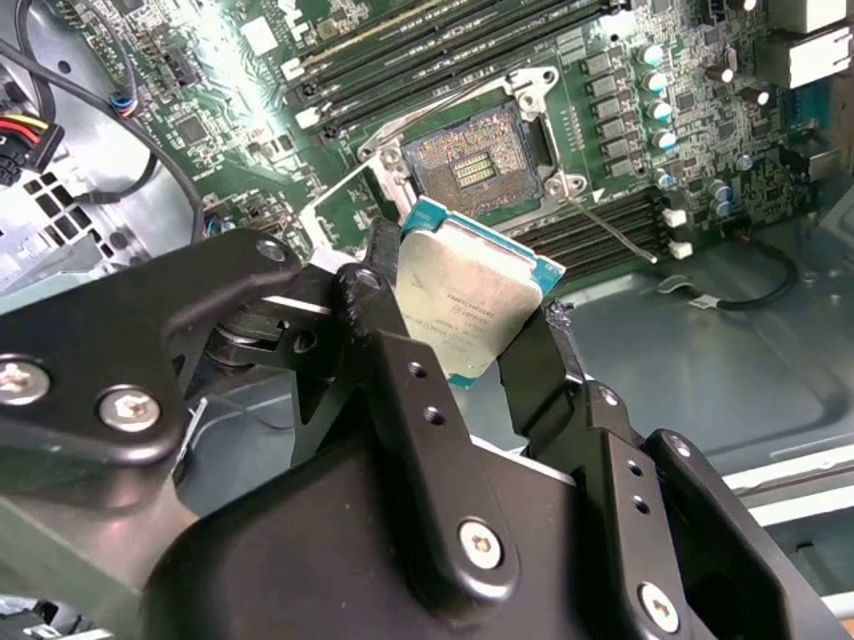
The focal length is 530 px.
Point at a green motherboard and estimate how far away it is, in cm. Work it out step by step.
Position in the image: (526, 114)
Edges: (160, 142), (795, 142)
Size in the image = 795 - 160 = 635 px
Actual size ~ 31.5 cm
Distance from the camera = focal length * actual size / size in the image = 530 * 31.5 / 635 = 26.3 cm
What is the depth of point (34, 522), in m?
0.055
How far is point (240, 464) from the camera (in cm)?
30.6
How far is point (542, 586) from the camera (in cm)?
6.8
